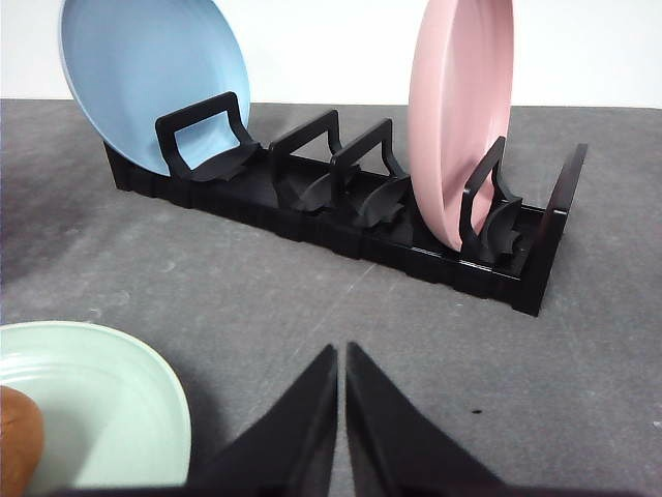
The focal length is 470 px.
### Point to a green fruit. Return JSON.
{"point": null}

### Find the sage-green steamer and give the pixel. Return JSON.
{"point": null}

### Camera distance of the blue plate in cm? Return JSON.
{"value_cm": 44.2}

### Please compute the straight-line distance between the spot at 191,378 and the pink plate at 460,115. Measure in cm. Return JSON.
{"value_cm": 27.4}

